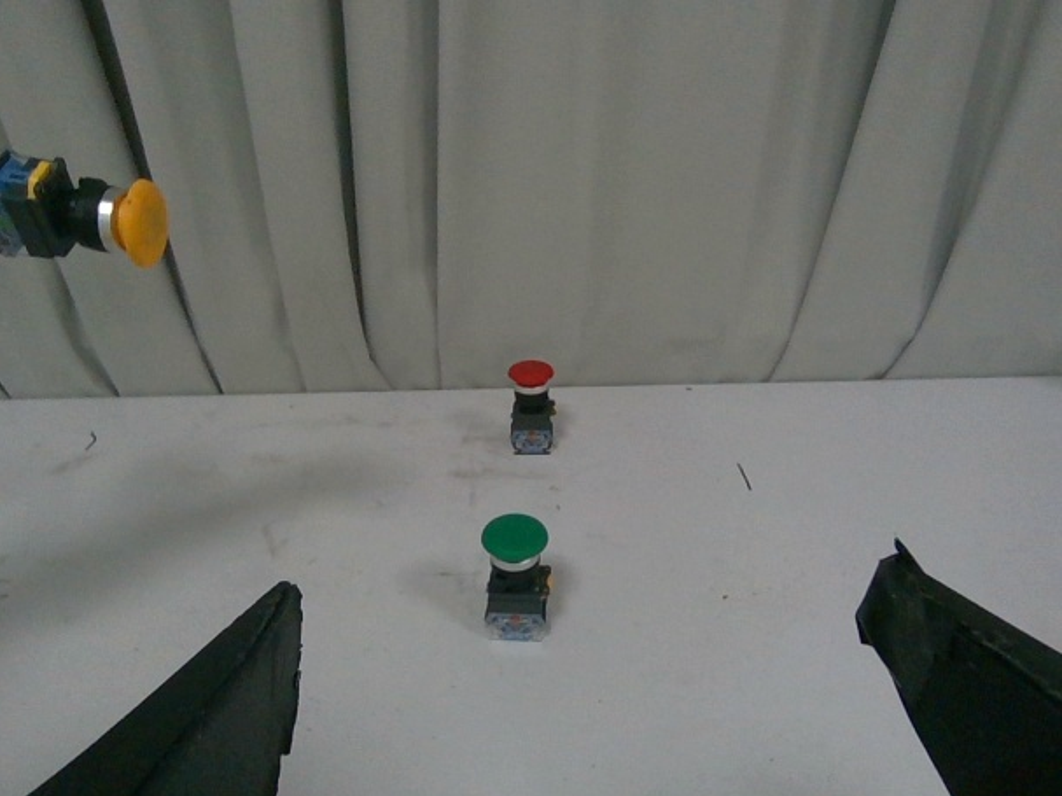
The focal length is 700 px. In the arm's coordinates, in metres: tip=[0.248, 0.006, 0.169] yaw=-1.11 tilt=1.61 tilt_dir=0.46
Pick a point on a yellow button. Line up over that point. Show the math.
Yellow button: pixel (70, 210)
Spot straight below the gripper: below the image
Gap right in the image ≈ -0.186 m
Gap up in the image ≈ 0.212 m
Image right, in the arm's axes = (cos(yaw), sin(yaw)) = (cos(-1.11), sin(-1.11)) = (0.445, -0.896)
Image up, in the arm's axes = (-sin(yaw), cos(yaw)) = (0.896, 0.445)
Move = gap right * image right + gap up * image up = -0.186 * (0.445, -0.896) + 0.212 * (0.896, 0.445) = (0.107, 0.261) m
Goal = tip + move = (0.248, 0.006) + (0.107, 0.261) = (0.355, 0.267) m
Distance to move = sqrt(0.107^2 + 0.261^2) = 0.282 m
Lined up already (within 0.02 m)? 0.282 >= 0.02, so no
